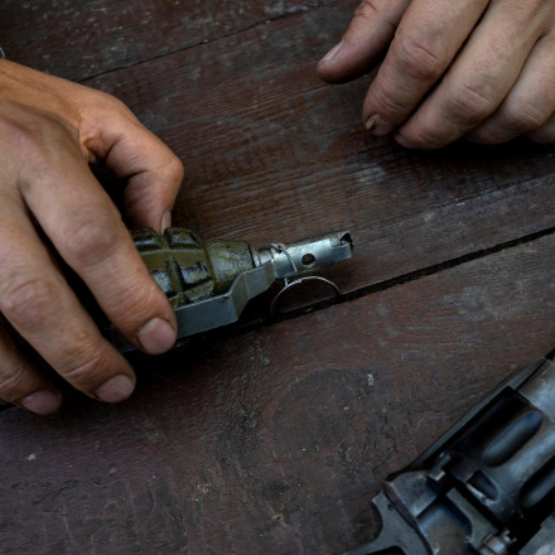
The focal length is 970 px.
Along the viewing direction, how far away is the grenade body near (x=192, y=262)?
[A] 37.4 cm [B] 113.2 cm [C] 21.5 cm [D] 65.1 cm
A

